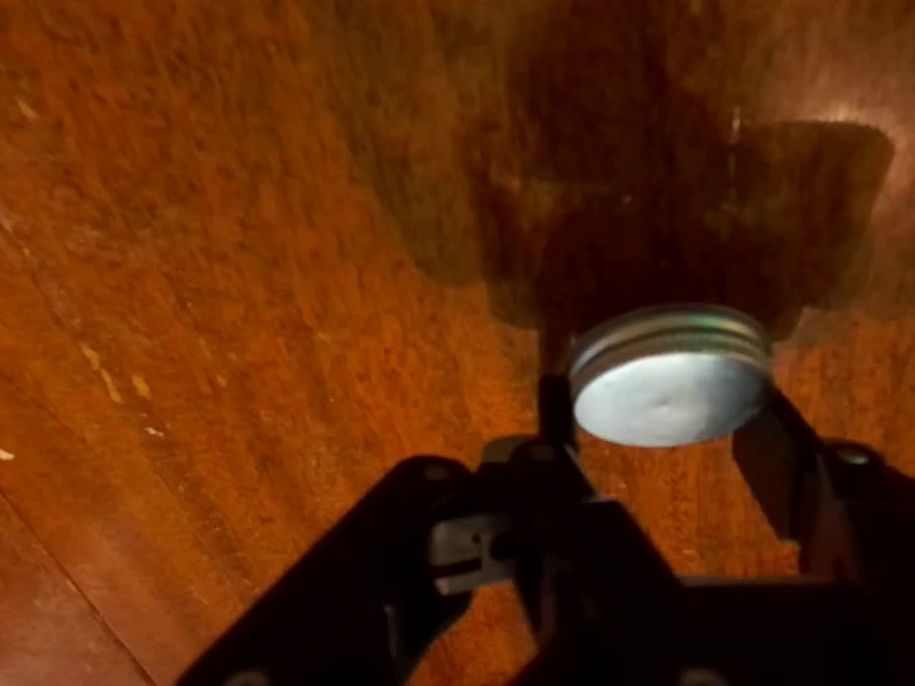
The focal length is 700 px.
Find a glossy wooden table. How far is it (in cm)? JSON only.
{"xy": [196, 287], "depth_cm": 16.7}
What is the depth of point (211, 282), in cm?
16.5
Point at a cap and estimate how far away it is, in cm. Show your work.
Position in the image: (672, 395)
Opposite edges: (569, 384), (770, 367)
Span in the image = sqrt((770 - 569)^2 + (384 - 367)^2) = 202 px
True span ≈ 4.0 cm
Depth = focal length * true span / span in the image = 700 * 4.0 / 202 = 13.9 cm
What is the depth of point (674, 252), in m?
0.153
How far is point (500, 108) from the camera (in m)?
0.138
